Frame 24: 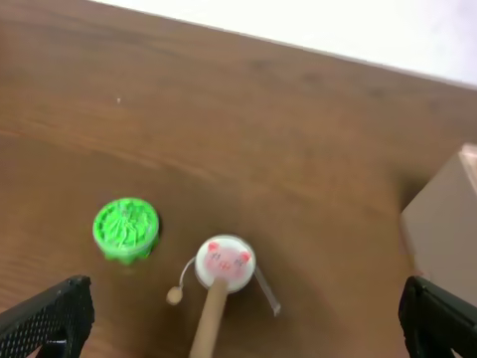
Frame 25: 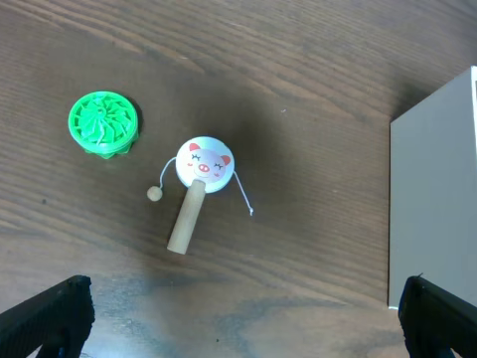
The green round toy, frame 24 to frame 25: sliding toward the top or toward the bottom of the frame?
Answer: toward the top
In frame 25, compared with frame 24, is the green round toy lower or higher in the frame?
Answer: higher
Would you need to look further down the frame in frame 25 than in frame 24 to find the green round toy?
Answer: no
